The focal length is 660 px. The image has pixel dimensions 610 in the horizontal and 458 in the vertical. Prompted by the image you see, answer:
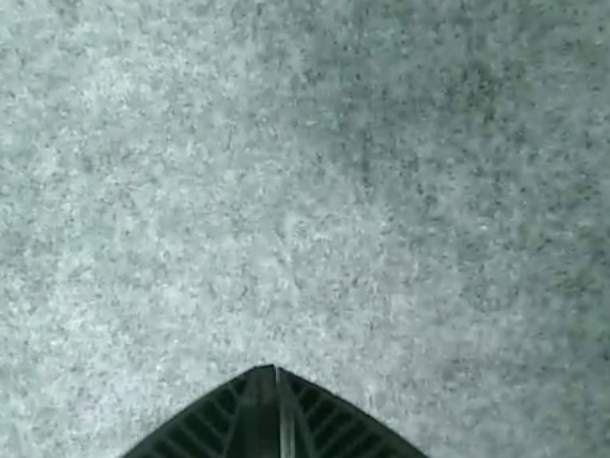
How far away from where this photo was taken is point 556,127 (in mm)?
175

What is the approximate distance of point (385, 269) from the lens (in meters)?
0.185

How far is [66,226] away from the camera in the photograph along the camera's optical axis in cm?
18.3

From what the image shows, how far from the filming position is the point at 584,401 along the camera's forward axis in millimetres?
196

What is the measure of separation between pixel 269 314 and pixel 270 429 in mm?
73

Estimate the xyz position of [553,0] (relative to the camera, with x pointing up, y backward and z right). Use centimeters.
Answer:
(5.7, -16.8, 6.2)

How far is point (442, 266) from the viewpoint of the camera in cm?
18.5

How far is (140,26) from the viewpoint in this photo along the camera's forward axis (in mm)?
170

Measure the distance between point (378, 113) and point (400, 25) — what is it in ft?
0.072

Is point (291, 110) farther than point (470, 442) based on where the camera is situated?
No

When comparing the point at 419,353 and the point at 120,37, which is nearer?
the point at 120,37

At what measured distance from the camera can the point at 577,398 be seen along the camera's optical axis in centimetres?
19.5

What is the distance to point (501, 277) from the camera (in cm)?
18.6

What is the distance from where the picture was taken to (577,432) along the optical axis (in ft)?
0.651

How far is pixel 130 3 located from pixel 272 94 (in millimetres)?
41

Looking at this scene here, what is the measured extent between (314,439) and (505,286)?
0.327ft

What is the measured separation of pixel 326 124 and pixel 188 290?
0.061m

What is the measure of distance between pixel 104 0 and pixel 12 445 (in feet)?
0.438

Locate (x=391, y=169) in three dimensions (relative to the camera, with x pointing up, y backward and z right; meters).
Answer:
(0.016, -0.178, 0.023)

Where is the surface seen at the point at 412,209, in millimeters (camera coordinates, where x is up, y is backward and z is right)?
(5, -180, 29)

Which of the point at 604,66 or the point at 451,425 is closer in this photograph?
the point at 604,66
